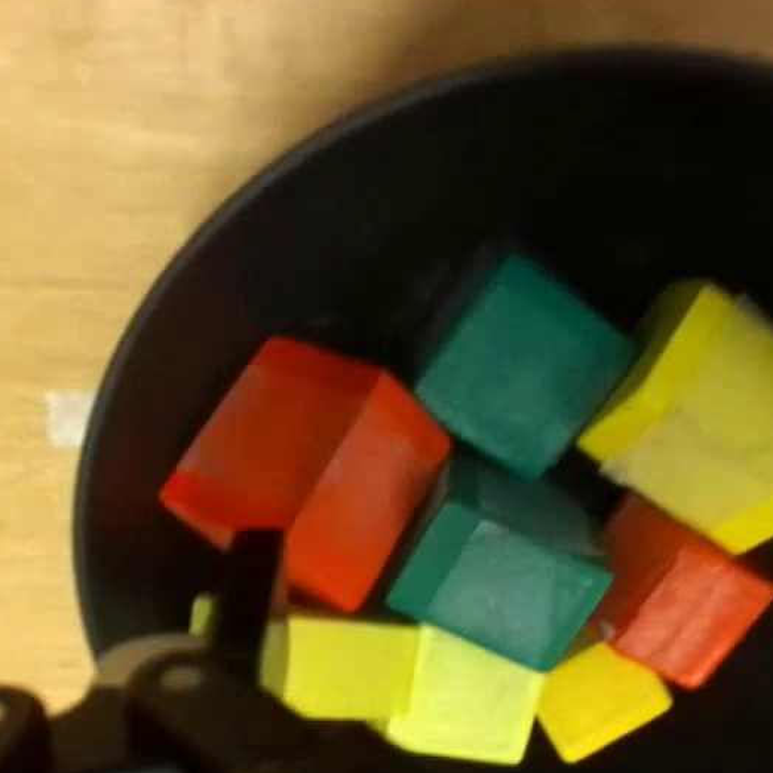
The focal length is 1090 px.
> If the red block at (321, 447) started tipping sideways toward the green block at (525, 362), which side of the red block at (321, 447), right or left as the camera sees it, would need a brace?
Right
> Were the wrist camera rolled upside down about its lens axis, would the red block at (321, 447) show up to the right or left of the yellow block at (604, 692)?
Right
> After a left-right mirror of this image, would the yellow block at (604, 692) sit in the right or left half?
Left
